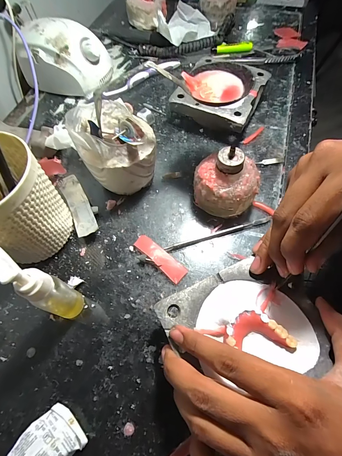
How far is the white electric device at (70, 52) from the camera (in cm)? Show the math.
Opposite edges: (17, 57), (110, 57)
Physical span ≈ 16.2 cm
Span in the image = 110 − 17 = 93 px
Focal length ≈ 240 px
Depth = focal length × physical span ÷ span in the image = 240 × 16.2 ÷ 93 = 41.8 cm
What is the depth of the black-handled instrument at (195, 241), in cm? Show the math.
Opposite edges: (139, 260), (270, 219)
Physical span ≈ 16.2 cm
Span in the image = √((270 − 139)² + (260 − 219)²) = 137 px
Depth = focal length × physical span ÷ span in the image = 240 × 16.2 ÷ 137 = 28.4 cm
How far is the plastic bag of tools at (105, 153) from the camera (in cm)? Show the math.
Opposite edges: (117, 100), (117, 194)
Physical span ≈ 11.4 cm
Span in the image = 194 − 100 = 94 px
Depth = focal length × physical span ÷ span in the image = 240 × 11.4 ÷ 94 = 29.1 cm
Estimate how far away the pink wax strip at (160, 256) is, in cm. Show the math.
Opposite edges: (138, 237), (182, 278)
Physical span ≈ 6.9 cm
Span in the image = √((182 − 138)² + (278 − 237)²) = 60 px
Depth = focal length × physical span ÷ span in the image = 240 × 6.9 ÷ 60 = 27.6 cm
